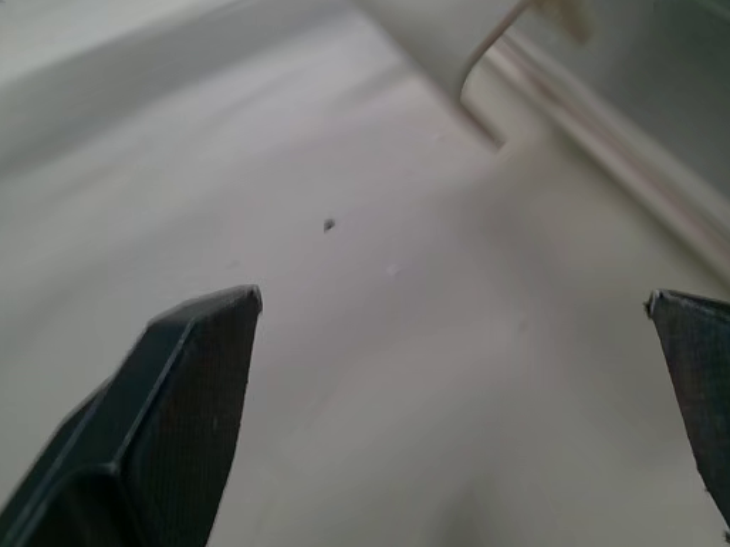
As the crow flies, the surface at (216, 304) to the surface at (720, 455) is 3 inches.
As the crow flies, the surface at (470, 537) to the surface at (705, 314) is 4 inches.
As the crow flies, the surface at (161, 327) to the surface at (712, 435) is 3 inches.
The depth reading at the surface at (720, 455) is 3 inches.
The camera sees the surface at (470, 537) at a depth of 6 inches.
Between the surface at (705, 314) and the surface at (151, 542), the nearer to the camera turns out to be the surface at (151, 542).
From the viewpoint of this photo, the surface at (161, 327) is 3 inches away.
